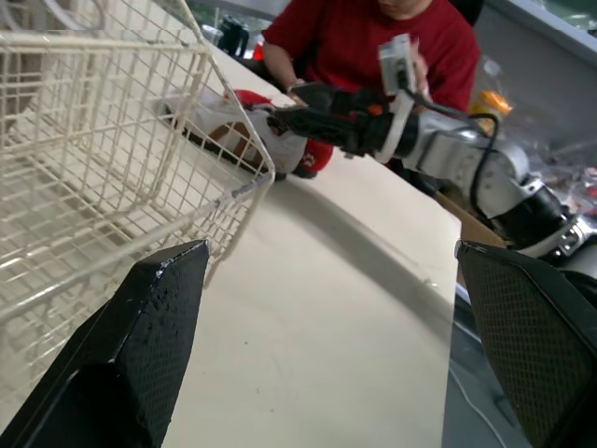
What's the as-the-crow-flies distance from the spot at pixel 286,372 to the spot at pixel 571,349 in millimetres? Tell me briefly. -> It comes to 197mm.
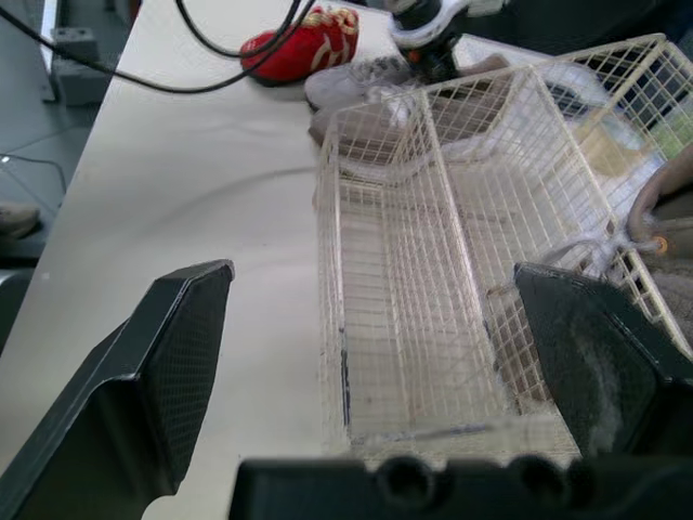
What's the as-the-crow-flies distance from the spot at pixel 287,177 to the spot at pixel 640,212 in millimetres? Tell me briefly. -> It comes to 301mm.
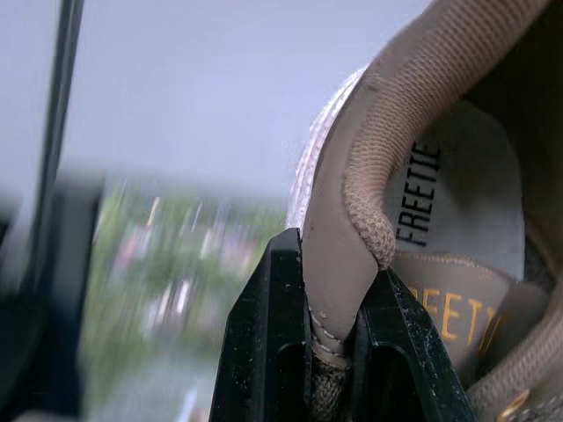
What's the as-the-crow-flies distance from the spot at pixel 315,248 to the spot at pixel 508,294 in millimetres? Tell me briefly. -> It comes to 63mm.
